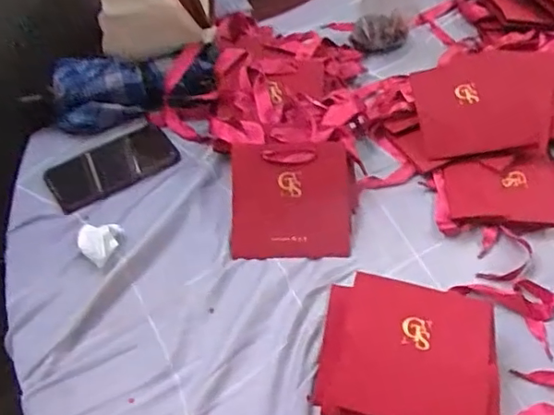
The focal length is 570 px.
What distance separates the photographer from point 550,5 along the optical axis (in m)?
0.920

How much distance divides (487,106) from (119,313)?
54.9cm

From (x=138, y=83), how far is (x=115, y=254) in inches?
9.41

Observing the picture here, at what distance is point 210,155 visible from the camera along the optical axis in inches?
29.65

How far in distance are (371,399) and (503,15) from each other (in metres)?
0.698

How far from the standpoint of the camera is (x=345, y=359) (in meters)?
0.555

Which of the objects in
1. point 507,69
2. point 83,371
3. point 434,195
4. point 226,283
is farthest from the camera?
point 507,69

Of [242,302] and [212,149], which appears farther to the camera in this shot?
[212,149]

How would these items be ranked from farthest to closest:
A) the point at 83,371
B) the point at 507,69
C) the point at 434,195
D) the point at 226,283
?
1. the point at 507,69
2. the point at 434,195
3. the point at 226,283
4. the point at 83,371

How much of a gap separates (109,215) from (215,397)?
0.267 meters

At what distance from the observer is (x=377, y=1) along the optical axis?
98.4 cm

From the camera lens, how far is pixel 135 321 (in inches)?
24.36

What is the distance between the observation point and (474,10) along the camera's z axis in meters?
0.955

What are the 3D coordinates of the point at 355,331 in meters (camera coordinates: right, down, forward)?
(0.079, 0.124, 0.564)

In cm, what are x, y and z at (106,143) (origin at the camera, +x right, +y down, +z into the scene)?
(-22.5, -8.5, 74.9)

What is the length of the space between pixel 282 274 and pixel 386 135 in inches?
10.57

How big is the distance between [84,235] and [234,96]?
261 mm

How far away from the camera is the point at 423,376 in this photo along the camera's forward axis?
21.14 inches

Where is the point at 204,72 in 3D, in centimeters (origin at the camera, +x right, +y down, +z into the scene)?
(-10.0, -18.6, 78.0)

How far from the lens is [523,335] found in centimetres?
62.3

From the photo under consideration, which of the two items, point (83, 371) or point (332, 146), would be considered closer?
point (83, 371)

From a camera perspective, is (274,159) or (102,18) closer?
(274,159)

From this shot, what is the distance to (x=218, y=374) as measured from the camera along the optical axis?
0.588m
